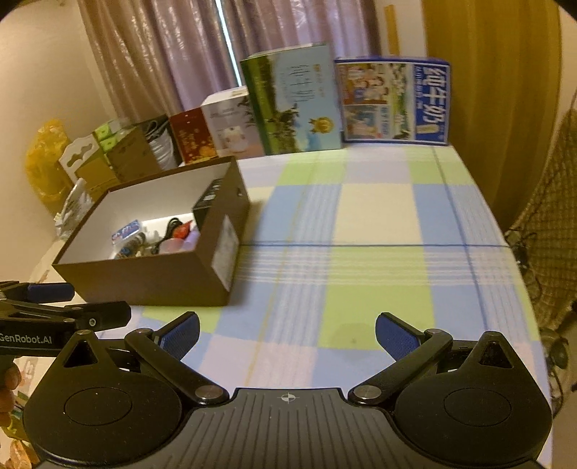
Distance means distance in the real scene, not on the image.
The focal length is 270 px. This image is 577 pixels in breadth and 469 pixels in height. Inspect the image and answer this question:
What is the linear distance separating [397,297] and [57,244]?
71.45 inches

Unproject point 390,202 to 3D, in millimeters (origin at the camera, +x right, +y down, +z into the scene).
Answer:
(190, -88, 468)

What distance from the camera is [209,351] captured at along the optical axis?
1.100 feet

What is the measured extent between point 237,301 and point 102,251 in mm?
366

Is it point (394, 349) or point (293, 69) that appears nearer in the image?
point (394, 349)

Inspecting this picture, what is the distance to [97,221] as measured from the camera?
1.614 feet

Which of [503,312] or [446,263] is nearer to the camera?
[503,312]

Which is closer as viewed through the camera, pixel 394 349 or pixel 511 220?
pixel 394 349

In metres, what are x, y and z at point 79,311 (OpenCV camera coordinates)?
(-0.124, 0.036, 0.123)

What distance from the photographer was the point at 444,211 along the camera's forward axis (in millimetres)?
426

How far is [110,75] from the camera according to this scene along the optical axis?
4.312 ft

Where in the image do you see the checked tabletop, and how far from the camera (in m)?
(379, 217), 0.450 m

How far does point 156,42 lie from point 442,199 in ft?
5.69

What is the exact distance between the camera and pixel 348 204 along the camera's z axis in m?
0.49

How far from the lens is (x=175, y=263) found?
12.52 inches

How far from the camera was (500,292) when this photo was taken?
0.972ft

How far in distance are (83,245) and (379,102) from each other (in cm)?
74.0

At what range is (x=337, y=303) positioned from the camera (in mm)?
352
